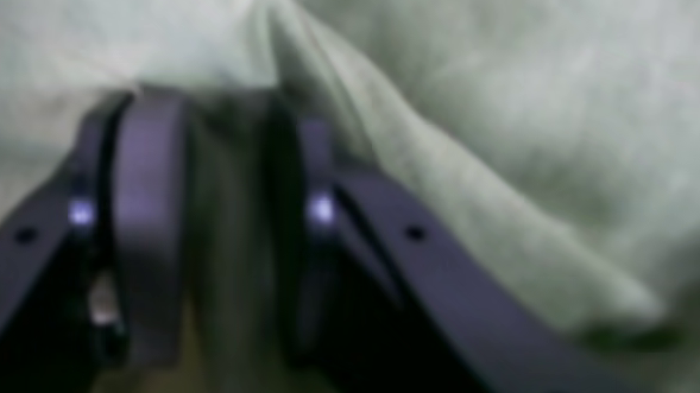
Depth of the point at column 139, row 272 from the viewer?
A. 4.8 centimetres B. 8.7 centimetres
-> B
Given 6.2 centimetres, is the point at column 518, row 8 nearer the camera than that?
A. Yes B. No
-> B
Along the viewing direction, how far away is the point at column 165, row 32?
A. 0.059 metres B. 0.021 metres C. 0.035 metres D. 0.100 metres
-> D
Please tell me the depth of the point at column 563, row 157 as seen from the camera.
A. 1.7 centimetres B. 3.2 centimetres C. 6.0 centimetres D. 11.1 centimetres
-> D
